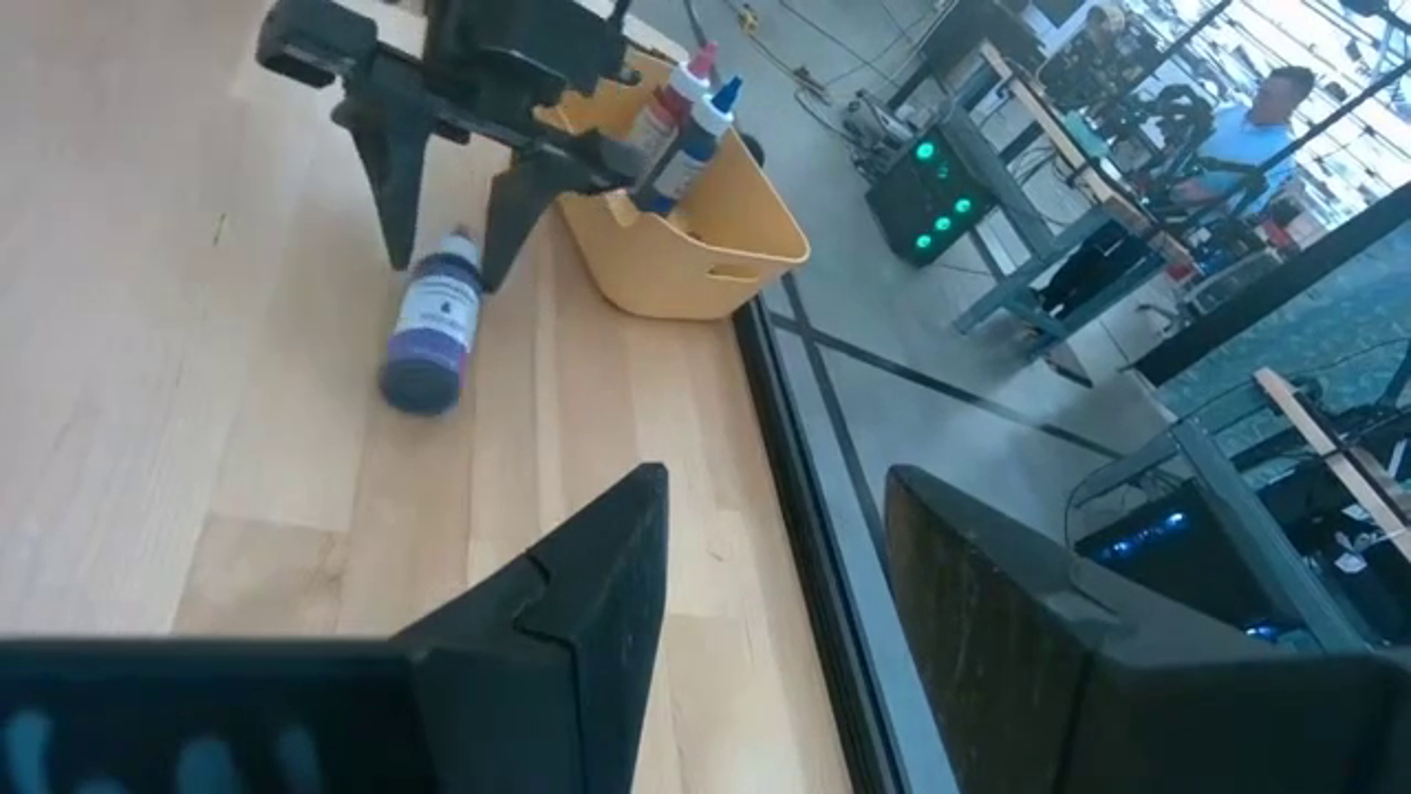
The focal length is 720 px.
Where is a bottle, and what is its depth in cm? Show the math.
Pixel: (433, 334)
Edge pixels: (400, 310), (474, 331)
Size in pixels = sqrt((474 - 400)^2 + (331 - 310)^2) = 77 px
True size ≈ 3.2 cm
Distance from the camera = focal length * true size / size in pixels = 720 * 3.2 / 77 = 29.9 cm
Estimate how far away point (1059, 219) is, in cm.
311.8
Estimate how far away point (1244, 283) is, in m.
3.362
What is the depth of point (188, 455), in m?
0.251
